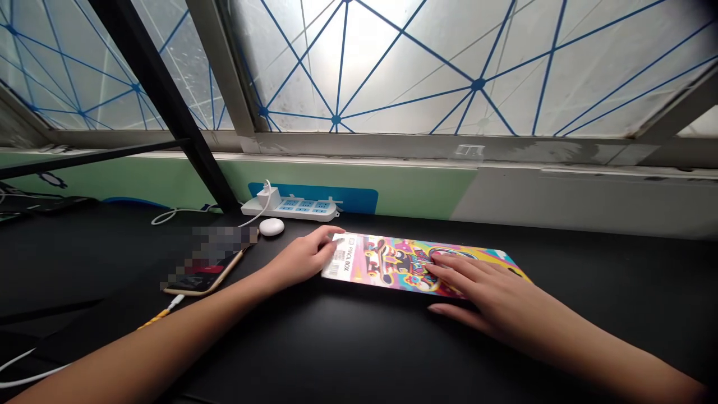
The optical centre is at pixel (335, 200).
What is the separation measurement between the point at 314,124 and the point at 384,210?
327 mm

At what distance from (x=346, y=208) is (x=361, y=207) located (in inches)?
1.57

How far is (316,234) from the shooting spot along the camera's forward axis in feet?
0.89

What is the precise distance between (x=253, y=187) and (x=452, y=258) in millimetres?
479

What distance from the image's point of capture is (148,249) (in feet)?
3.44

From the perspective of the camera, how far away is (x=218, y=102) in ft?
1.48

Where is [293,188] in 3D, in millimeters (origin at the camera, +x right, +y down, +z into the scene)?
(-111, -42, 468)

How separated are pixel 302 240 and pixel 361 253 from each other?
0.10 metres

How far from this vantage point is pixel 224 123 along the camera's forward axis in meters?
0.49

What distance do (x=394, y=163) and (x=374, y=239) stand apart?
0.23 meters

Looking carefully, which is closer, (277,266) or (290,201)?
(277,266)

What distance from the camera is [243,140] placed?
449 millimetres

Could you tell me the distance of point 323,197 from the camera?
0.47 m

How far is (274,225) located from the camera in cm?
38.9

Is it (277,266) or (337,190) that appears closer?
(277,266)

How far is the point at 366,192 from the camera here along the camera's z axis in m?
0.44

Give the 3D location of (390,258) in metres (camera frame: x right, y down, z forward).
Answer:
(0.088, 0.123, 0.282)

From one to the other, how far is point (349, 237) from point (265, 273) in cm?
15.7

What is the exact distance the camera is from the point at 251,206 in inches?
17.61

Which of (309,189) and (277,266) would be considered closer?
(277,266)

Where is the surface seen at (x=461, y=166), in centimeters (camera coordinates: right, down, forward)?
(26.0, -9.3, 36.6)
